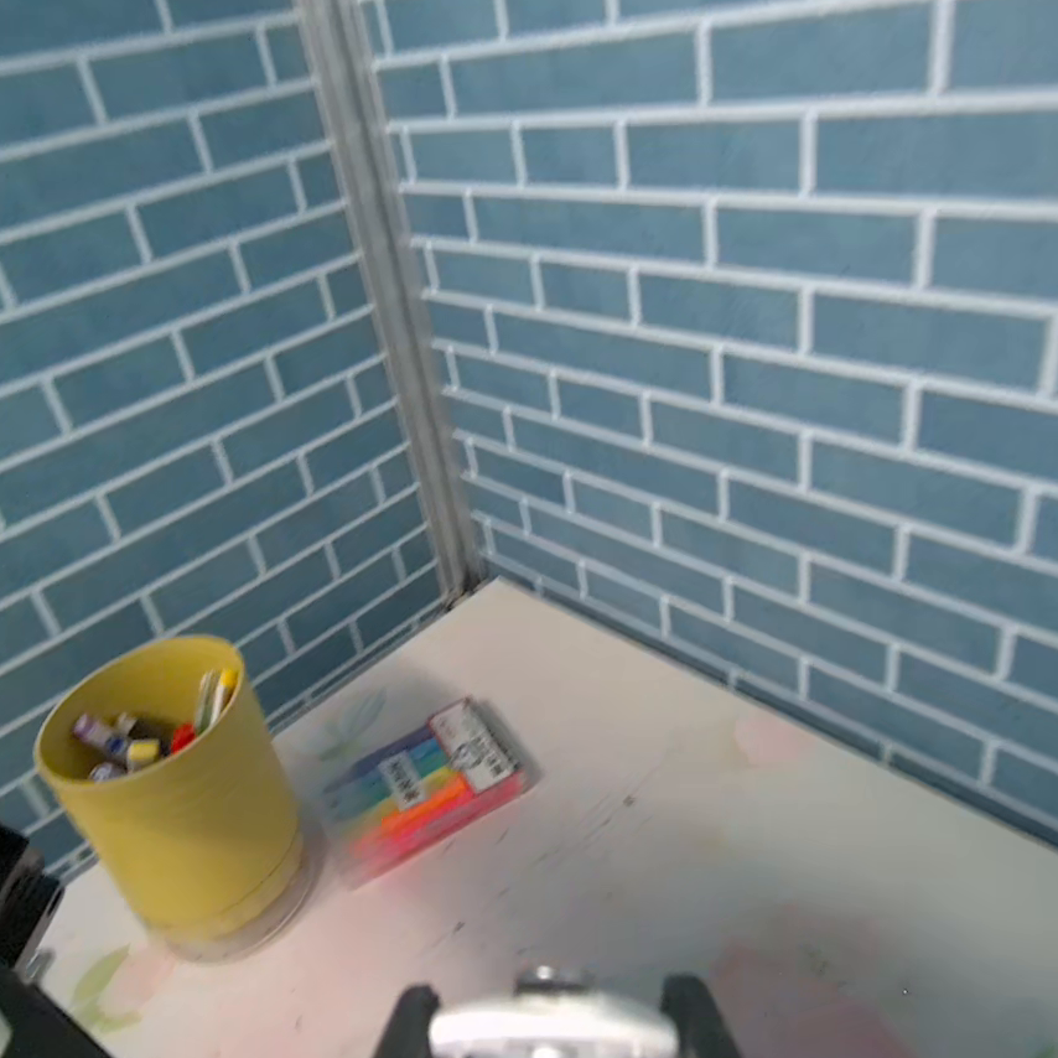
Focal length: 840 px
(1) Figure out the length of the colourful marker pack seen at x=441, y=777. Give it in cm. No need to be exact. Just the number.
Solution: 14
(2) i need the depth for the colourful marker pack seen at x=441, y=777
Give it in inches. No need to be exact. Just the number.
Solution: 24
